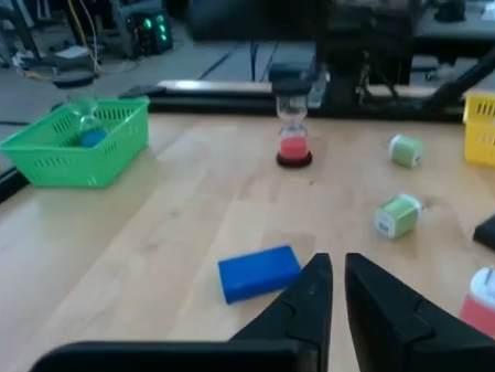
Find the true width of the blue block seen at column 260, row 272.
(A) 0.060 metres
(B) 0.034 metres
B
